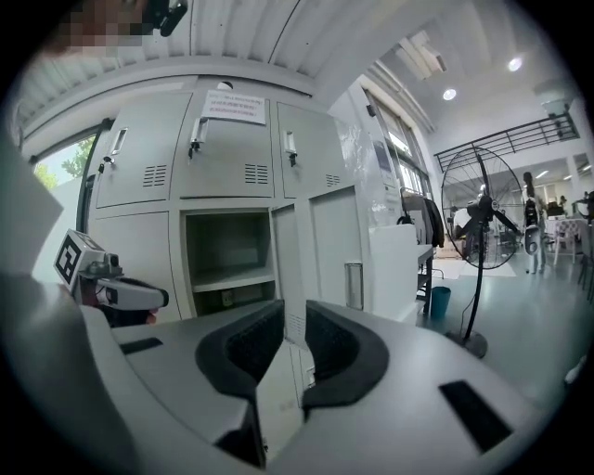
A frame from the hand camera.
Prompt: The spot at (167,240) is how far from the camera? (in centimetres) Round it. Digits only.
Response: 28

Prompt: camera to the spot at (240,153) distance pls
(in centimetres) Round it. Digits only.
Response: 37

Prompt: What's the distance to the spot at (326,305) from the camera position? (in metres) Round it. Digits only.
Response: 0.10

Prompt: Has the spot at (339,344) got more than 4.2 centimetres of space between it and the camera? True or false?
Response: true

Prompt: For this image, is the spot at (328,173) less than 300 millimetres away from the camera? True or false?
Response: false

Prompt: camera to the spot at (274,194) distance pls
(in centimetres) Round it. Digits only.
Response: 41

